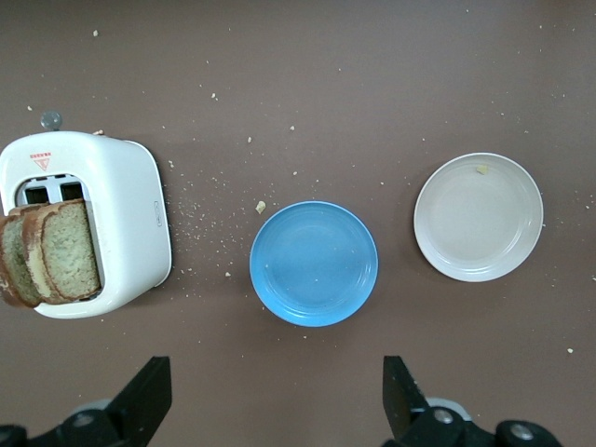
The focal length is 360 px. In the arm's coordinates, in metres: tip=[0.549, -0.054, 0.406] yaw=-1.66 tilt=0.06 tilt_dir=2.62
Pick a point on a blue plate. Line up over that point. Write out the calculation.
Blue plate: pixel (313, 253)
Where the gripper would land: (301, 230)
Offset right in the picture ≈ 0.018 m
Offset up in the picture ≈ -0.037 m
Picture right, in the arm's axes = (cos(yaw), sin(yaw)) = (cos(-1.66), sin(-1.66)) = (-0.089, -0.996)
Picture up, in the arm's axes = (-sin(yaw), cos(yaw)) = (0.996, -0.089)
Move = offset right × picture right + offset up × picture up = 0.018 × (-0.089, -0.996) + (-0.037) × (0.996, -0.089) = (-0.038, -0.015) m
New position = tip + move = (0.549, -0.054) + (-0.038, -0.015) = (0.511, -0.069) m
Length of the move = √((-0.038)² + (-0.015)²) = 0.041 m
Lined up to begin with (within 0.02 m)? 0.041 ≥ 0.02, so no
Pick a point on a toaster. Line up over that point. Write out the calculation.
Toaster: pixel (50, 167)
Where the gripper would land: (301, 230)
Offset right in the picture ≈ -0.278 m
Offset up in the picture ≈ 0.102 m
Picture right, in the arm's axes = (cos(yaw), sin(yaw)) = (cos(-1.66), sin(-1.66)) = (-0.089, -0.996)
Picture up, in the arm's axes = (-sin(yaw), cos(yaw)) = (0.996, -0.089)
Move = offset right × picture right + offset up × picture up = -0.278 × (-0.089, -0.996) + 0.102 × (0.996, -0.089) = (0.126, 0.268) m
New position = tip + move = (0.549, -0.054) + (0.126, 0.268) = (0.675, 0.214) m
Length of the move = √(0.126² + 0.268²) = 0.296 m
Lined up to begin with (within 0.02 m)? 0.296 ≥ 0.02, so no
